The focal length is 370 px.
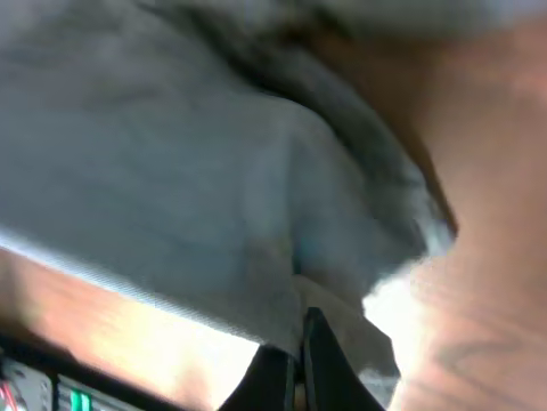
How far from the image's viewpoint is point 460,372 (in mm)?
300

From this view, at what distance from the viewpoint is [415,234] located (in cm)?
28.1

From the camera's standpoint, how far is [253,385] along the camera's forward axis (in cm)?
6.1

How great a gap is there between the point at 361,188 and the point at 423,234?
0.199 ft

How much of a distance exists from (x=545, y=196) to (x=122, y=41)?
1.062 feet

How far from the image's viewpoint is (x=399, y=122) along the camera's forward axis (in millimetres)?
267

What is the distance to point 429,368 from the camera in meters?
0.31

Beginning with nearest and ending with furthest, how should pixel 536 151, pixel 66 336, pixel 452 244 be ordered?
pixel 536 151
pixel 452 244
pixel 66 336

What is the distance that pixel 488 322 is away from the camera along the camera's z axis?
0.28 meters

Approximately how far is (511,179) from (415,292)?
113 mm

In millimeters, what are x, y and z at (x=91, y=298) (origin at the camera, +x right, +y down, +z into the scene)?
(-195, 100, 411)

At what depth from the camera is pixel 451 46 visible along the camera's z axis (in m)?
0.24

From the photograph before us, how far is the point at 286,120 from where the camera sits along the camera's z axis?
0.841 ft

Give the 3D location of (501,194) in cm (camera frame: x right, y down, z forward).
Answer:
(16.6, -0.8, 25.7)

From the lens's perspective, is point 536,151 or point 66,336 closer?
point 536,151

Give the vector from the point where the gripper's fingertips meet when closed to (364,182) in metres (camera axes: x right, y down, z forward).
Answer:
(0.064, -0.052, 0.187)

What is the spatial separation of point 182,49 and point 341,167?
0.15 meters

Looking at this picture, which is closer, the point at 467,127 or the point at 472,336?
the point at 467,127

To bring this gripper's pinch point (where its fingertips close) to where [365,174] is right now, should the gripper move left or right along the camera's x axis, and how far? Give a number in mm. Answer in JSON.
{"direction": "right", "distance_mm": 65}

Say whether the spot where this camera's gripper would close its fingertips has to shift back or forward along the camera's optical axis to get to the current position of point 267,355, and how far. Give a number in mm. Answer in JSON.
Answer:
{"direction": "back", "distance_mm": 25}

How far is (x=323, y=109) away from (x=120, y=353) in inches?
13.52

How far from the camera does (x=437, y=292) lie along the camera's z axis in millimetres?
290

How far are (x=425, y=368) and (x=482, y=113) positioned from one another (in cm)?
21.4

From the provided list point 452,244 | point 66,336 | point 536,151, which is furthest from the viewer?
point 66,336

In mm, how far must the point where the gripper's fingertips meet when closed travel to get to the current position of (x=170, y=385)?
371

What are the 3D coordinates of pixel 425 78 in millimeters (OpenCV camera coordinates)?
(108, -90, 254)

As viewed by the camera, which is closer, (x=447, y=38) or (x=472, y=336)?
(x=447, y=38)
